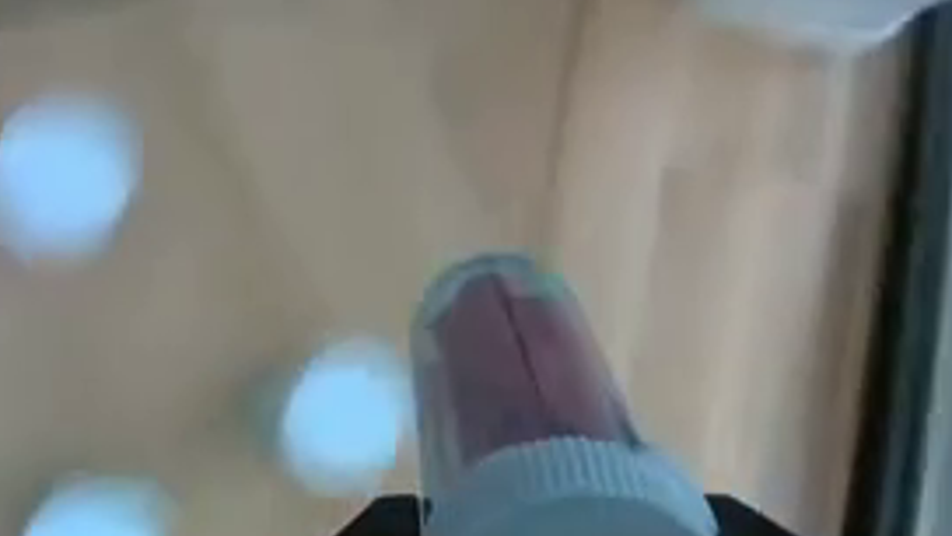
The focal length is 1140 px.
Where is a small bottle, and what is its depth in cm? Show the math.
Location: (544, 530)
Endpoints: (425, 506), (708, 506)
Size in pixels = 708 - 425 = 283 px
Real size ≈ 2.3 cm
Distance from the camera = focal length · real size / size in pixels = 1140 · 2.3 / 283 = 9.3 cm
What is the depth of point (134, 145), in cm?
27.9
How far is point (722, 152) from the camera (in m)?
0.398
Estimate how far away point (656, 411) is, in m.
0.385
